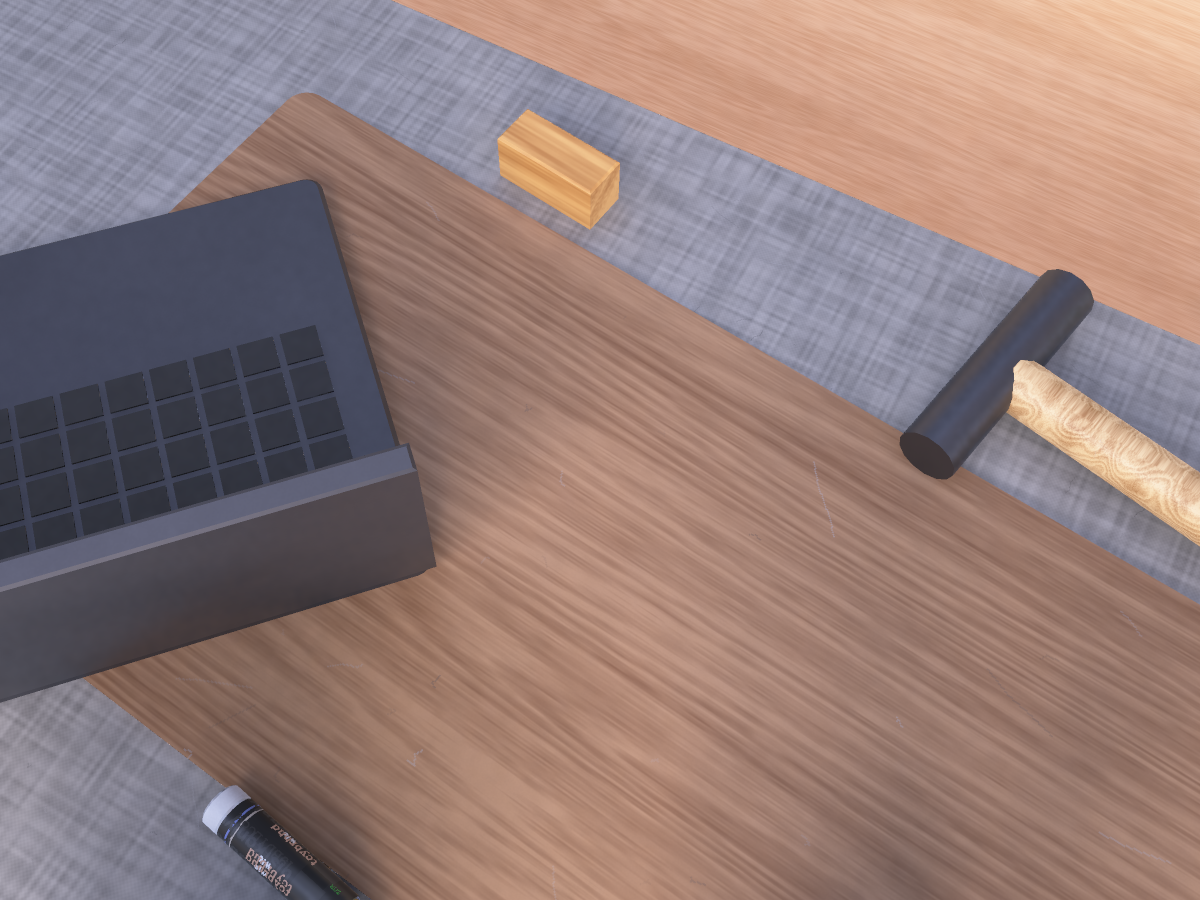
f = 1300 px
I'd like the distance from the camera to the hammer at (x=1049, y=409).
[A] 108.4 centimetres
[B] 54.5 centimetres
B
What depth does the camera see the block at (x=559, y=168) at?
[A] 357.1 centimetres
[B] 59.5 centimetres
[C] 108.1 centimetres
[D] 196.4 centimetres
B
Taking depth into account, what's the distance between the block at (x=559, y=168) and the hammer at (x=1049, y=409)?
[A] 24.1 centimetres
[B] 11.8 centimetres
A
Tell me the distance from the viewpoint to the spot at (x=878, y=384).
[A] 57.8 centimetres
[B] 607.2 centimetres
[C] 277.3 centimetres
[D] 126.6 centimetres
A
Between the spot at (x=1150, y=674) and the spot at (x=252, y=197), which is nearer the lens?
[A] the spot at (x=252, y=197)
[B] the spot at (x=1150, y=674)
B
